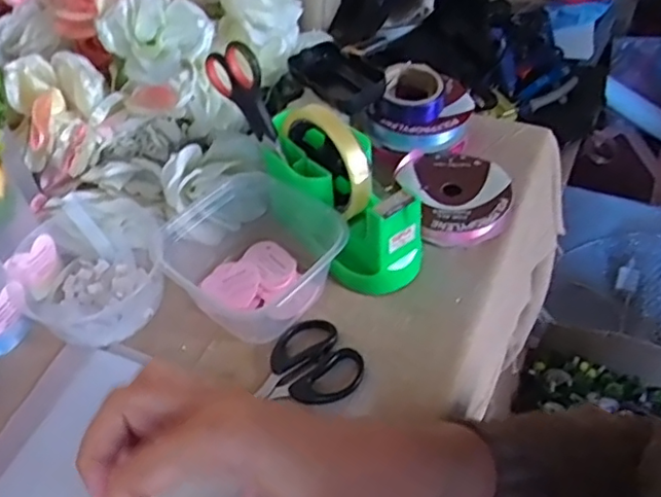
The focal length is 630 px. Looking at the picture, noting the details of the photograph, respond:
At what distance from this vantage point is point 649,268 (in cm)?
102.1

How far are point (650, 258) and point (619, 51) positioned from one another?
0.660 meters

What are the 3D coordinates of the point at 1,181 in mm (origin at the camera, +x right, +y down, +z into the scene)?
(-233, -47, 435)

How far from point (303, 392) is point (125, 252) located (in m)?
0.189

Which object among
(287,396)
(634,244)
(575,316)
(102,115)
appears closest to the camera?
(287,396)

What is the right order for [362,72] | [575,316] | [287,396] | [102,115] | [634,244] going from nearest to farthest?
[287,396]
[102,115]
[362,72]
[575,316]
[634,244]

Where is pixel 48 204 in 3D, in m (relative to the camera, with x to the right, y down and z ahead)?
(-0.227, -0.036, 0.499)

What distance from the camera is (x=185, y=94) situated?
1.777 ft

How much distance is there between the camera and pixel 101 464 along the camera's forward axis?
9.37 inches

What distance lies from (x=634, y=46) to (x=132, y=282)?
4.422 ft

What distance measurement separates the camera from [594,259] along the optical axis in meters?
1.122

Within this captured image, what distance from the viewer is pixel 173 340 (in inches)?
18.47

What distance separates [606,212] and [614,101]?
1.239 feet

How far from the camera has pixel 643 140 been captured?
4.797 ft

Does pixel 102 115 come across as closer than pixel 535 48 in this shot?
Yes

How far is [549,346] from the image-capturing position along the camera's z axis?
2.991 ft

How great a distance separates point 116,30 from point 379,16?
52.8cm

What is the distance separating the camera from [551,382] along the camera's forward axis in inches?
35.27

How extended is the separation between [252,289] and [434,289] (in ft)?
0.456

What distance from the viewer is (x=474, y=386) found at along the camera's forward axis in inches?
17.50

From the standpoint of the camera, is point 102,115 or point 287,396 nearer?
point 287,396

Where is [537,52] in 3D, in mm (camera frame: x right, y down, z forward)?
(334, -317, 1046)

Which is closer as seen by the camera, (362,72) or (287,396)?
(287,396)
